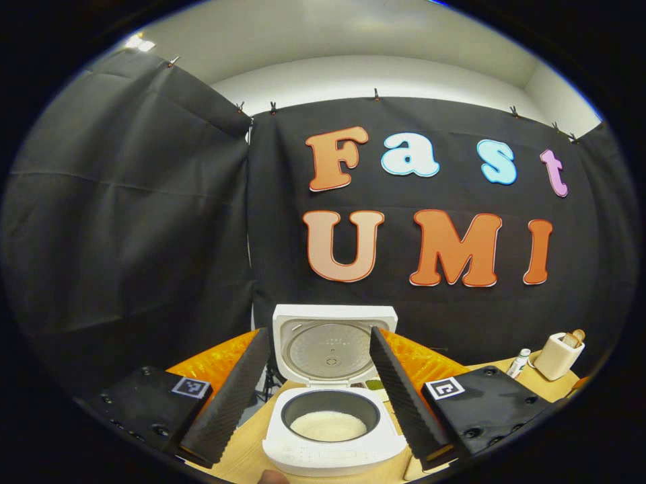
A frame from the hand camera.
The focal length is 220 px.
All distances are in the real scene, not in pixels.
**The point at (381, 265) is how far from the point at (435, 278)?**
Close to 21.4 centimetres.

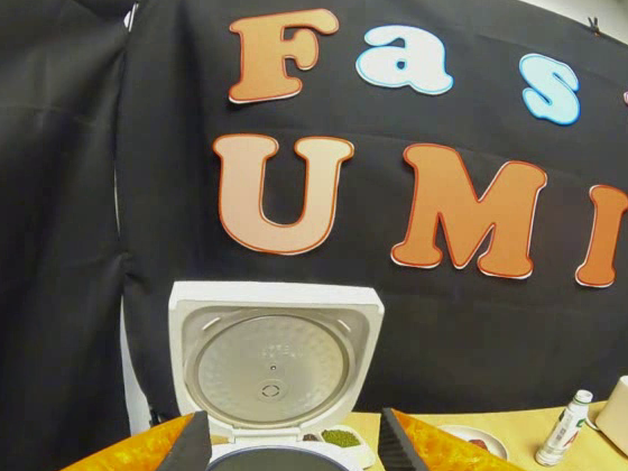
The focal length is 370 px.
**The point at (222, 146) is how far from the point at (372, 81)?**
Close to 39.5 centimetres.

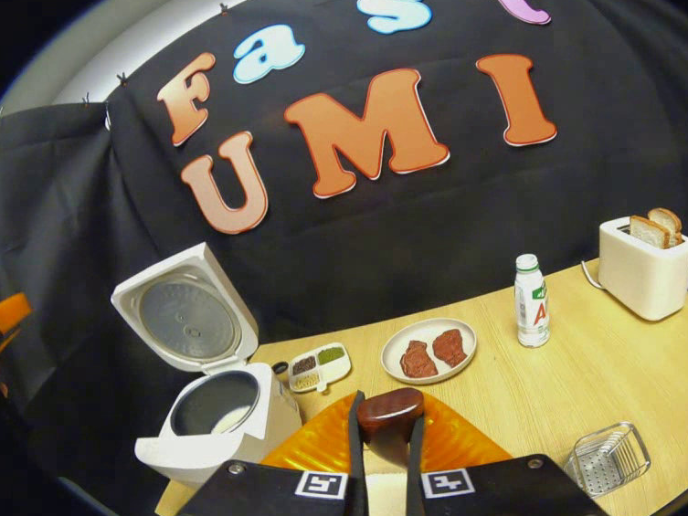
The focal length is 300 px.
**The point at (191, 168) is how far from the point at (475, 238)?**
Close to 90.9 centimetres.

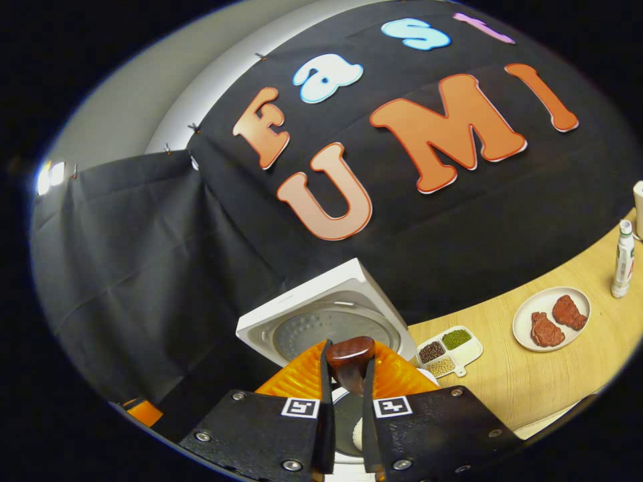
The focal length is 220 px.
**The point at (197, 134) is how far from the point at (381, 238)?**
Close to 105.8 centimetres.

